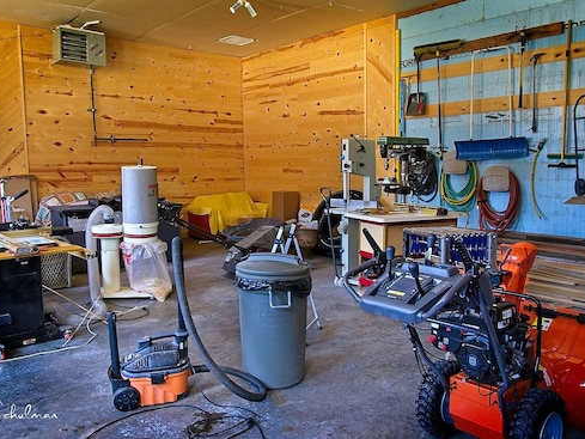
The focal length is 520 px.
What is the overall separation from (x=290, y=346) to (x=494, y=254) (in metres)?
1.21

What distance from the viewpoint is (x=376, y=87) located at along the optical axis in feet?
22.0

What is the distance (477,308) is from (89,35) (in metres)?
6.66

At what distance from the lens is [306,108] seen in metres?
7.79

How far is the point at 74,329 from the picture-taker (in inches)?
159

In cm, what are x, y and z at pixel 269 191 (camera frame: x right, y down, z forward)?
(-37, -45, 856)

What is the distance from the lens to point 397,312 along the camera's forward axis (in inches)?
68.8

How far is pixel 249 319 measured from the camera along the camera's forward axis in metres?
2.93

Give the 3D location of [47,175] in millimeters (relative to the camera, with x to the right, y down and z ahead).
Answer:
(-3309, -598, 7149)

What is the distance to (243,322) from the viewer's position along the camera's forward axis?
9.78 ft

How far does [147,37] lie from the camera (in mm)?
7468

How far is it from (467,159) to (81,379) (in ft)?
14.0

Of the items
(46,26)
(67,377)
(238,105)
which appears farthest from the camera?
(238,105)

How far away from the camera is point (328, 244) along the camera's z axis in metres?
6.74

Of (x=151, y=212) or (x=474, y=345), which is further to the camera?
(x=151, y=212)

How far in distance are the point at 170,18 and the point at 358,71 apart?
8.15 feet

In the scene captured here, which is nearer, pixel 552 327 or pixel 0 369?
pixel 552 327

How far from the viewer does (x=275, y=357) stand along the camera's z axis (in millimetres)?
2922

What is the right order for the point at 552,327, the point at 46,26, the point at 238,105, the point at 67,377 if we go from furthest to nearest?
the point at 238,105
the point at 46,26
the point at 67,377
the point at 552,327

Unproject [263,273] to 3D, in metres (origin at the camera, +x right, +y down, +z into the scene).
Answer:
(-0.15, 0.29, 2.80)

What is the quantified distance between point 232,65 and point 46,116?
3064mm

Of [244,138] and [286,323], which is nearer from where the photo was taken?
[286,323]

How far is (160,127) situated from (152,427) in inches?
241
